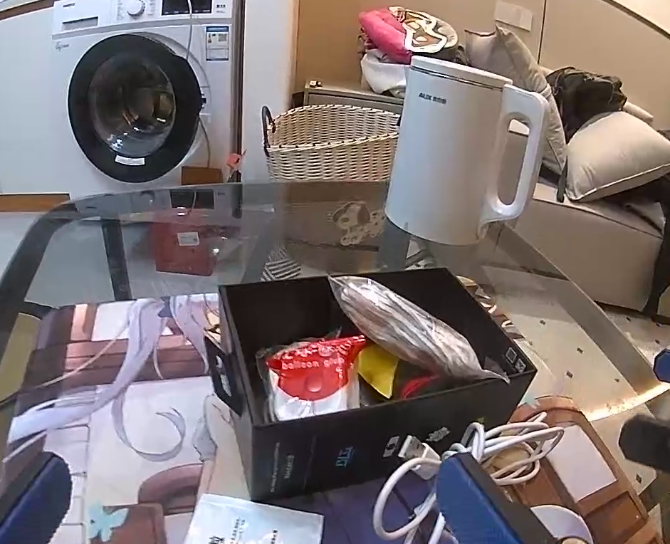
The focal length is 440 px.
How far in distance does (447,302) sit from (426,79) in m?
0.29

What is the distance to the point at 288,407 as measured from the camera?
9.43 inches

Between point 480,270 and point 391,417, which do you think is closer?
point 391,417

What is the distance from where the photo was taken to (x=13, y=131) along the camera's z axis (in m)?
1.27

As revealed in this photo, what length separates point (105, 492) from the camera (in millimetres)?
206

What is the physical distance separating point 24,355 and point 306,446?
0.26m

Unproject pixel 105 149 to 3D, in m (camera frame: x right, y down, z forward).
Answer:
(-0.712, -0.417, 1.223)

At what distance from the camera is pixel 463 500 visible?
0.308 feet

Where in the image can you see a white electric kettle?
[461,154]

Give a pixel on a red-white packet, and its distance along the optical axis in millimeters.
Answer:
(311, 372), 251 millimeters

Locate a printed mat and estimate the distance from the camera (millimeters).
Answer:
[129,396], 272 millimeters

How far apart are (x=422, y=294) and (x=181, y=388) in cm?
19.6

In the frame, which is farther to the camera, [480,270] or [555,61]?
[555,61]

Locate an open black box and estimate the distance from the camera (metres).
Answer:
(372,446), 0.224 metres

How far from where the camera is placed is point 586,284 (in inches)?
50.76

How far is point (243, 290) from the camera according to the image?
28.1cm

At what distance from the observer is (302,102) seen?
1.48m

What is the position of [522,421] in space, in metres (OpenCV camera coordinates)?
(0.151, 0.110, 0.307)

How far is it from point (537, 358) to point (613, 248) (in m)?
1.12

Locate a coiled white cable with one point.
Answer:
[475, 440]

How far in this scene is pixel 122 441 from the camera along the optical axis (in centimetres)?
23.9

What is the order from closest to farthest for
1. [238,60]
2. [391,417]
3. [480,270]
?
1. [391,417]
2. [480,270]
3. [238,60]
